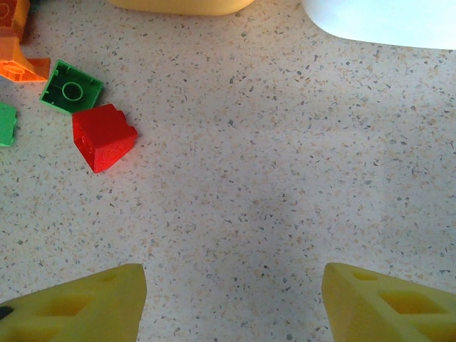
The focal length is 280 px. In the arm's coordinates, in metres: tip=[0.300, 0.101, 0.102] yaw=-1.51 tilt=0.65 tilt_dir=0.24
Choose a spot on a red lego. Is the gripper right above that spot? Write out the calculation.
Red lego: pixel (105, 137)
Spot straight below the gripper: (251, 251)
Offset right in the image: about -0.093 m
Offset up in the image: about 0.075 m
Image right, in the arm's axes = (cos(yaw), sin(yaw)) = (cos(-1.51), sin(-1.51)) = (0.061, -0.998)
Image up, in the arm's axes = (-sin(yaw), cos(yaw)) = (0.998, 0.061)
Move = offset right * image right + offset up * image up = -0.093 * (0.061, -0.998) + 0.075 * (0.998, 0.061) = (0.069, 0.097) m
New position = tip + move = (0.300, 0.101) + (0.069, 0.097) = (0.369, 0.198) m
Length of the move = sqrt(0.069^2 + 0.097^2) = 0.119 m
Lined up (within 0.02 m)? 0.119 >= 0.02, so no
